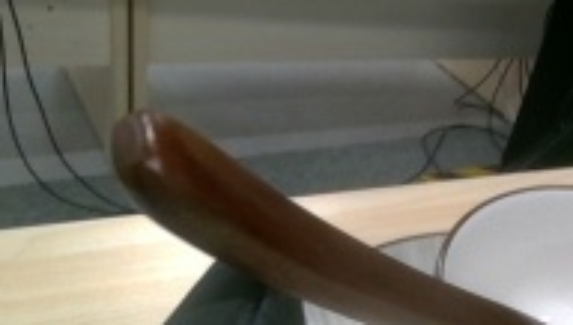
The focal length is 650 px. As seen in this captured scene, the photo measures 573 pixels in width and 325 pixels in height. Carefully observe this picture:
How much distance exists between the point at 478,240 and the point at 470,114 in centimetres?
197.1

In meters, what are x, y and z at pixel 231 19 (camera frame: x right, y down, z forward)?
(-0.102, -0.288, 1.404)

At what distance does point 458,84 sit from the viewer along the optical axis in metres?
2.220

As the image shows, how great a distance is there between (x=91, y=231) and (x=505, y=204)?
0.585ft

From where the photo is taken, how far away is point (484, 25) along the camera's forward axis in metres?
1.721

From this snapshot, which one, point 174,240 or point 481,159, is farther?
point 481,159

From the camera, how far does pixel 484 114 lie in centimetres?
206.7

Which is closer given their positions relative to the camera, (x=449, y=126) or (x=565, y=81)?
(x=565, y=81)

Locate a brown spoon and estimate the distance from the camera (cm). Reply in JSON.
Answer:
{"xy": [380, 278], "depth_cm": 8.5}

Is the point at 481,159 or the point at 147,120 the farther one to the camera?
the point at 481,159

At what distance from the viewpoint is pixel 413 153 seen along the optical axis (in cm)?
179.8

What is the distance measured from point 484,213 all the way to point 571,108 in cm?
136.0

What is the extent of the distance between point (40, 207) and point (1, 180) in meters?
0.115

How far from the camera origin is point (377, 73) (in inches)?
85.03

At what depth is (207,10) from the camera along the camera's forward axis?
4.509 ft

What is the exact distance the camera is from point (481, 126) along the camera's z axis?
199.7cm

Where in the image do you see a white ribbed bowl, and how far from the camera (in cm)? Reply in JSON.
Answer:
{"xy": [556, 245], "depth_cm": 17.4}

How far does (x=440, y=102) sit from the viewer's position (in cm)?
207.2

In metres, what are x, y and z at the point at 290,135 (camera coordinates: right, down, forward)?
(0.020, -0.068, 1.758)
